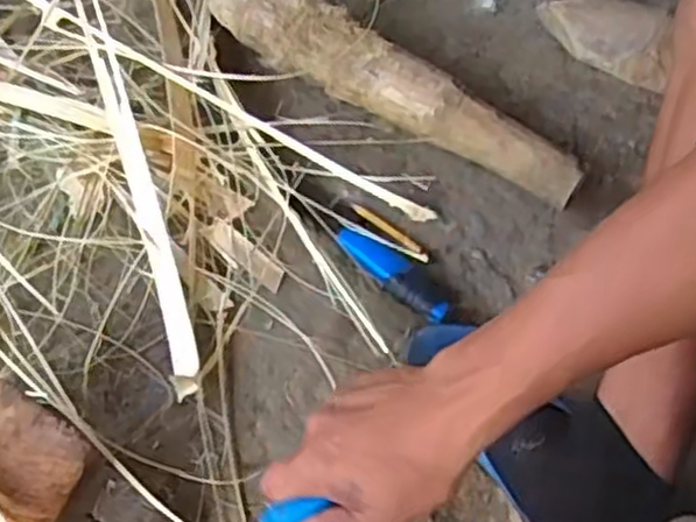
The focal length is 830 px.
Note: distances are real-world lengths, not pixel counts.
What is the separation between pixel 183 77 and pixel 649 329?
0.57 m

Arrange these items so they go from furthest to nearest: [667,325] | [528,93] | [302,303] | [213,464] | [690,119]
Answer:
1. [528,93]
2. [302,303]
3. [213,464]
4. [690,119]
5. [667,325]

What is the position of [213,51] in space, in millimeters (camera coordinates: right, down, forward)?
(-149, -233, 911)

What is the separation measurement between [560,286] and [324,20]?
0.54m

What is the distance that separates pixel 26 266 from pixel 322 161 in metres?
0.30

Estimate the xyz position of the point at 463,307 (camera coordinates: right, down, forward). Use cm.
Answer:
(10.5, 4.2, 78.1)

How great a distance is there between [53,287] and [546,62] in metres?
0.62

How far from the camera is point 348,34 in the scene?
2.889ft

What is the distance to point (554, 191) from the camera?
825 mm

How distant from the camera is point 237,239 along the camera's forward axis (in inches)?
30.69

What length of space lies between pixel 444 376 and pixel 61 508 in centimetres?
27.3

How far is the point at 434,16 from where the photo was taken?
101.1 centimetres

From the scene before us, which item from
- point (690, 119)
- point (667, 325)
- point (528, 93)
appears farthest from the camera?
point (528, 93)

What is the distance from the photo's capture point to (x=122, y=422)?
2.281 ft

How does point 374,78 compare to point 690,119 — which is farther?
point 374,78

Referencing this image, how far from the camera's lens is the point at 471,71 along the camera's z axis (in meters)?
0.95

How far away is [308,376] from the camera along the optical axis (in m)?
0.72

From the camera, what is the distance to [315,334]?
74.6cm

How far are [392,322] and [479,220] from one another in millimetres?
149

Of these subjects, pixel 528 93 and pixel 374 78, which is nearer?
pixel 374 78

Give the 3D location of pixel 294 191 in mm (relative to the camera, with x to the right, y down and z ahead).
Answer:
(-51, -66, 782)

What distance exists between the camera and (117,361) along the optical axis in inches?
28.37

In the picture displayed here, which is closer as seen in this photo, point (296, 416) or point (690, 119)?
point (690, 119)
